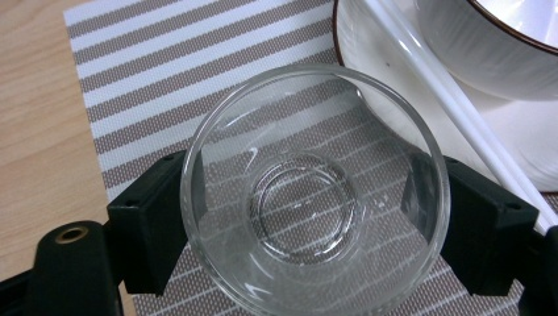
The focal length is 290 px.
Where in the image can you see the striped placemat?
[165,65]

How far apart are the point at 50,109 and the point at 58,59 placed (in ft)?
0.120

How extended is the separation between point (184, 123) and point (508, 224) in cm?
16.0

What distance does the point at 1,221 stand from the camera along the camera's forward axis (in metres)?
0.166

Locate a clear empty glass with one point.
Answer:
[316,191]

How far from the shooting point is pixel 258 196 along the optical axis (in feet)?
0.509

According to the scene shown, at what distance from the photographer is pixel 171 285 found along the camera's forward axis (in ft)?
0.499

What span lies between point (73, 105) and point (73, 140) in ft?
0.077

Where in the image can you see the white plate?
(352, 59)

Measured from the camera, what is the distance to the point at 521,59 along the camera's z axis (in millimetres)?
111

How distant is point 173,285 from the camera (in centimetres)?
15.2

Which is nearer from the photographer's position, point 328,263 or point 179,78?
point 328,263

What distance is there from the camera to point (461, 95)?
0.140 m

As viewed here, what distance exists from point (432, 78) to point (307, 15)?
0.303 ft

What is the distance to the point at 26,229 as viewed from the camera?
16.4 centimetres

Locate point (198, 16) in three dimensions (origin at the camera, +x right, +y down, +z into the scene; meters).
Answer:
(-0.055, -0.097, 0.194)

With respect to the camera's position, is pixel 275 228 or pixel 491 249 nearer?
pixel 491 249

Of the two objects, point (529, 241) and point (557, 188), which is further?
point (557, 188)

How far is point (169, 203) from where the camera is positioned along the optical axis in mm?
79

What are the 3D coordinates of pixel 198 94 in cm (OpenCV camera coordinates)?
(-5.1, -4.0, 17.9)
